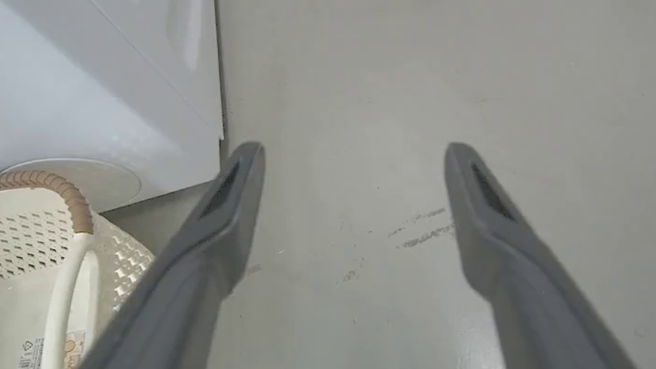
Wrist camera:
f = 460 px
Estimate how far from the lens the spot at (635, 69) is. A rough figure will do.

41 centimetres

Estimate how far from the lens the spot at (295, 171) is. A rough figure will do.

46 centimetres

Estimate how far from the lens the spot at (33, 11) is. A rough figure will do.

23 centimetres

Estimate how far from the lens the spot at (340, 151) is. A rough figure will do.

45 centimetres

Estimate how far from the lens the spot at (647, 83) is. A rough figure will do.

40 centimetres

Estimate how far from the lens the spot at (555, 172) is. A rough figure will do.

39 centimetres

